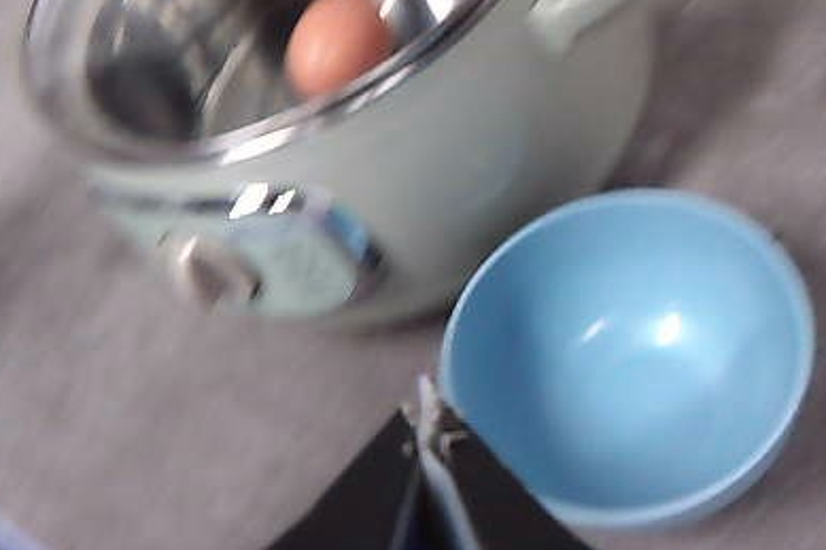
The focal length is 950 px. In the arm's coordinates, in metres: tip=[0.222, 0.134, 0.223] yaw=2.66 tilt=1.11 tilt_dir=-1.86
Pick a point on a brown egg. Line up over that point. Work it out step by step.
Brown egg: at (340, 37)
Going straight down, the gripper lands: below the picture
Error right in the picture ~ -0.084 m
Error up in the picture ~ 0.269 m
Picture right, in the arm's axes = (cos(yaw), sin(yaw)) = (cos(2.66), sin(2.66)) = (-0.886, 0.463)
Picture up, in the arm's axes = (-sin(yaw), cos(yaw)) = (-0.463, -0.886)
Move = error right * picture right + error up * picture up = -0.084 * (-0.886, 0.463) + 0.269 * (-0.463, -0.886) = (-0.050, -0.277) m
Goal = tip + move = (0.222, 0.134) + (-0.050, -0.277) = (0.172, -0.143) m
Length of the move = sqrt((-0.050)**2 + (-0.277)**2) = 0.281 m
Already lined up (within 0.02 m)? 0.281 >= 0.02, so no
